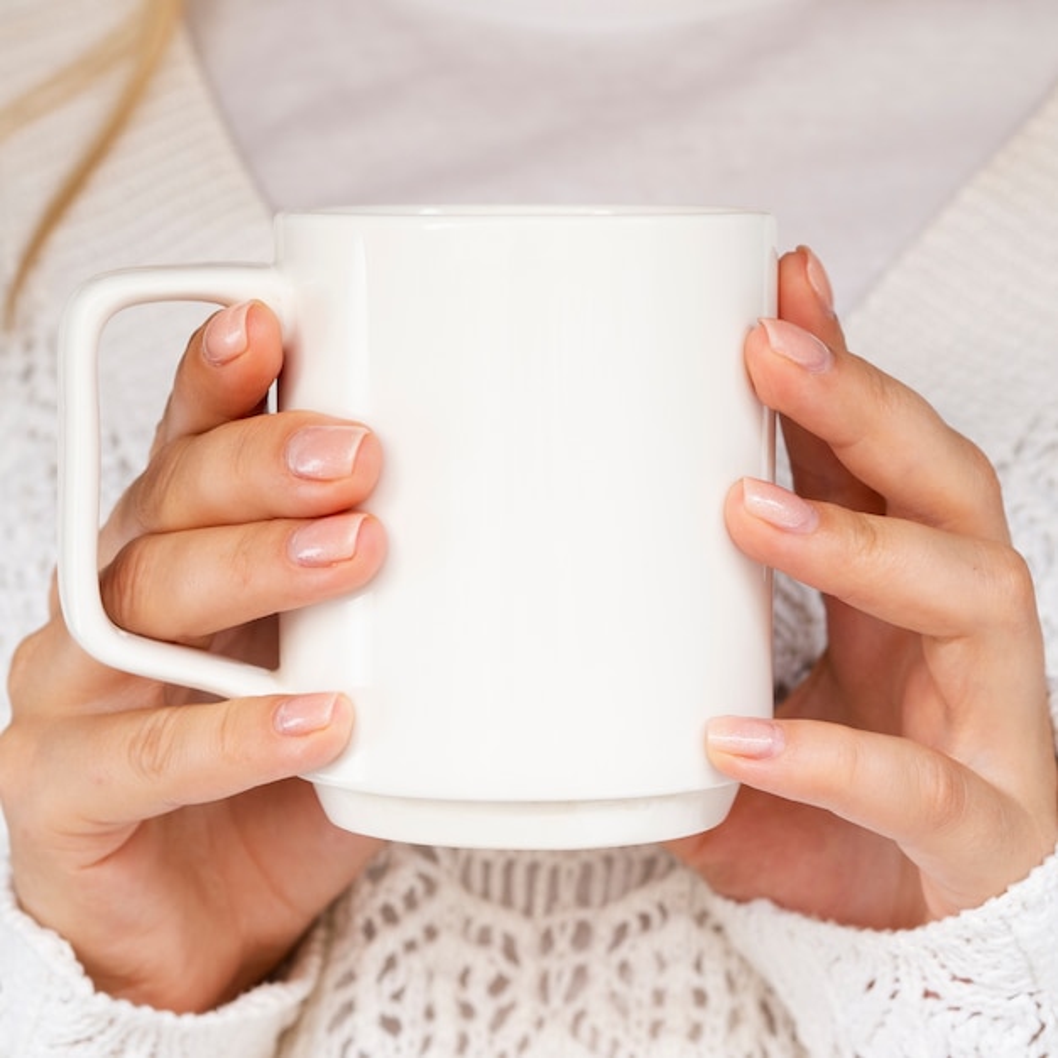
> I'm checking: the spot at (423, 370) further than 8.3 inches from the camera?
Yes.
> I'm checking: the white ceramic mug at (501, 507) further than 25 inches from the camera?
No.
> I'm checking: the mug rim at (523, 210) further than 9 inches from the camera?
Yes.
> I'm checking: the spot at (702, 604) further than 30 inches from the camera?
No.
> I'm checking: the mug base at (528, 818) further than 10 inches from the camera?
Yes.
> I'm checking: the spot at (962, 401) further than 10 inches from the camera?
Yes.
